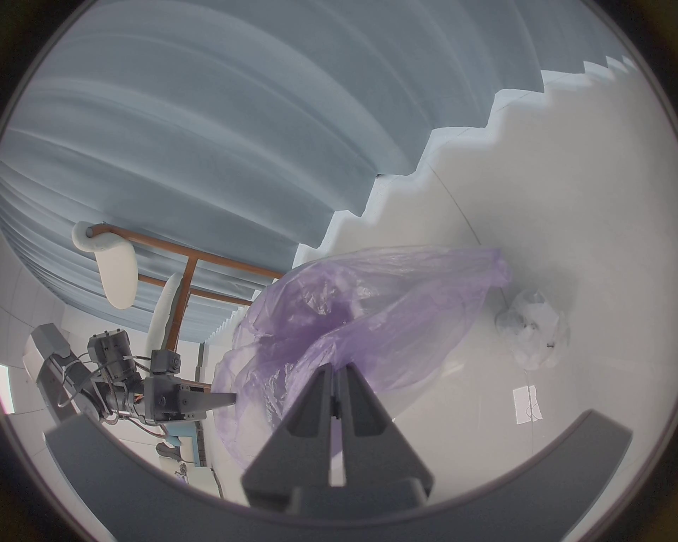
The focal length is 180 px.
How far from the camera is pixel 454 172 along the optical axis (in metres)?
0.34

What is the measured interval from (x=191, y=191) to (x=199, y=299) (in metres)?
0.94

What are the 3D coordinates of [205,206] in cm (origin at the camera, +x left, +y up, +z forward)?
(42.5, 21.2, 49.1)

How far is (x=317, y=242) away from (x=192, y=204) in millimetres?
433

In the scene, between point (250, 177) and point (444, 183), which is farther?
point (250, 177)

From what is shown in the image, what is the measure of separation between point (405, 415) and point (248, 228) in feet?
2.26

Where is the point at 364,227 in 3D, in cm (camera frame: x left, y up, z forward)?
(-7.8, 12.8, 51.4)

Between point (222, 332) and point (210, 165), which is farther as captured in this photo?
point (222, 332)

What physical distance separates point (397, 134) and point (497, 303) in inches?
14.45

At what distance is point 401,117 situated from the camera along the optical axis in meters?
0.30

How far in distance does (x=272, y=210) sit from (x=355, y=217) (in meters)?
0.25

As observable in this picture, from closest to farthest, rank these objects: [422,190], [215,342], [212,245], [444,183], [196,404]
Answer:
[196,404] < [444,183] < [422,190] < [212,245] < [215,342]

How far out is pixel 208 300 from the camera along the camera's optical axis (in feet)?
3.46

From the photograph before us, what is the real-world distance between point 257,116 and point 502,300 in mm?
548

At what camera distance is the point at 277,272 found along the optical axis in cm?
65.9

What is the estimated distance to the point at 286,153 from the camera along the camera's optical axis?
1.072 feet

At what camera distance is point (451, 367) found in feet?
0.84

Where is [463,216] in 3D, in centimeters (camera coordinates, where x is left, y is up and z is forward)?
(-24.9, 11.0, 30.8)

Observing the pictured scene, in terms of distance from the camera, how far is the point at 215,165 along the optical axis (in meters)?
0.37

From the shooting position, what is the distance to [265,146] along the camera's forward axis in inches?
11.82

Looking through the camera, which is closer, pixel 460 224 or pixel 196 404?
pixel 196 404

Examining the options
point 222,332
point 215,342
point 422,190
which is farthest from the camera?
point 215,342

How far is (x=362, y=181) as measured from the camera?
453 mm
